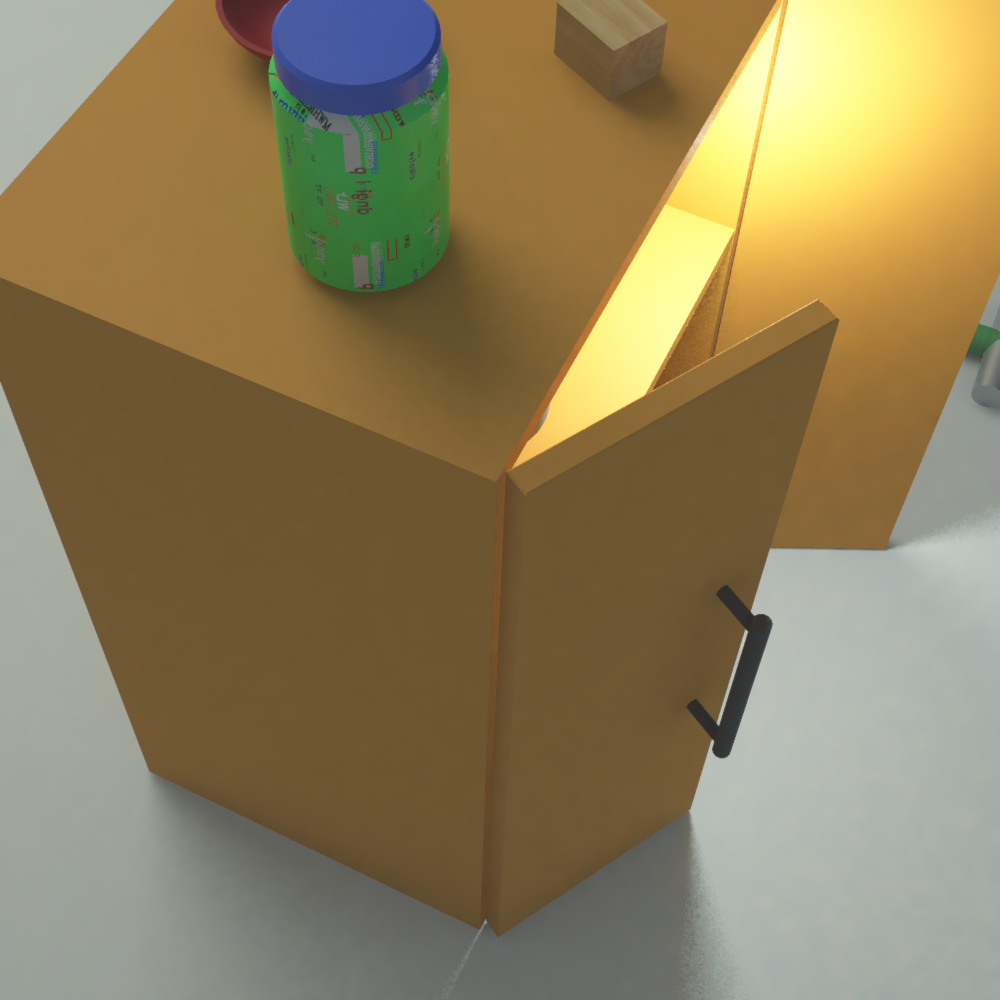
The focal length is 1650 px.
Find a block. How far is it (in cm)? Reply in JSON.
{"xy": [610, 42], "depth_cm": 74.0}
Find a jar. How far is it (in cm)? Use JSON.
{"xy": [362, 138], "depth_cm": 61.5}
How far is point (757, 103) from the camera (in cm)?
87.3
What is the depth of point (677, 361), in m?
1.071
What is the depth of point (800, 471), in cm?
117.1
